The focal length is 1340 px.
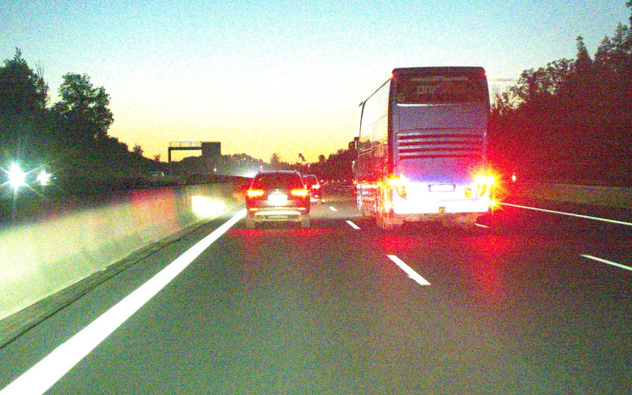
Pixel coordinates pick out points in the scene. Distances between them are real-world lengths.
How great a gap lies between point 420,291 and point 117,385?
7.87 m

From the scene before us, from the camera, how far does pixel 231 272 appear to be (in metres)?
20.1

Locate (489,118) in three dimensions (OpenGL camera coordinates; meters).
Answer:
(4.03, 1.82, -31.12)

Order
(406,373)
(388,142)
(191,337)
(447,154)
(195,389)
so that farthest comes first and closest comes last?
(388,142)
(447,154)
(191,337)
(406,373)
(195,389)

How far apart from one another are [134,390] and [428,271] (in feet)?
36.2

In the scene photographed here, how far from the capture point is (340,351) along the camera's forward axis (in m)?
11.4

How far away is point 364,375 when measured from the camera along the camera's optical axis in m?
10.2

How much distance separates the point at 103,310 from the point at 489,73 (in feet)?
59.1

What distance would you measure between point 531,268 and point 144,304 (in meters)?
7.75

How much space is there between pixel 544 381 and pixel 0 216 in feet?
27.1

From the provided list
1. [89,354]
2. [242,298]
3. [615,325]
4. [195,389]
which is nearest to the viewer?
[195,389]

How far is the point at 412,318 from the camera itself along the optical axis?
14094 millimetres

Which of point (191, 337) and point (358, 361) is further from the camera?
point (191, 337)

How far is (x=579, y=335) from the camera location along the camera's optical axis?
12.5 m

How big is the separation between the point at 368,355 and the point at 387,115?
2551 cm

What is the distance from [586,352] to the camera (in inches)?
450

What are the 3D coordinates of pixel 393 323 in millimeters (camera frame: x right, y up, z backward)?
(788, -1268, -13548)

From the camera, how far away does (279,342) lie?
39.7ft

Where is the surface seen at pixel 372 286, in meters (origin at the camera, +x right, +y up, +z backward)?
(0.76, -1.17, -17.88)

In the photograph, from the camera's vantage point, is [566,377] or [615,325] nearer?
[566,377]

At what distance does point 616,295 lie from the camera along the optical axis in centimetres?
1660

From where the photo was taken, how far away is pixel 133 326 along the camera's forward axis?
1322 centimetres

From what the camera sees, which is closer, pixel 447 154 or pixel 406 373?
pixel 406 373
